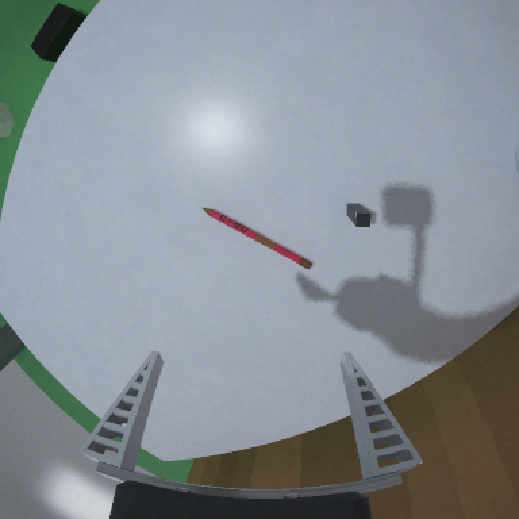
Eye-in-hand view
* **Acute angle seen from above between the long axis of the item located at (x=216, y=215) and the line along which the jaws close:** 28 deg
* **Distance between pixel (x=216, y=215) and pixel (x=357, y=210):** 6.2 inches
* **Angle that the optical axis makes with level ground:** 66 deg
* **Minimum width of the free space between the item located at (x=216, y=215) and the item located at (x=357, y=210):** 2.8 inches
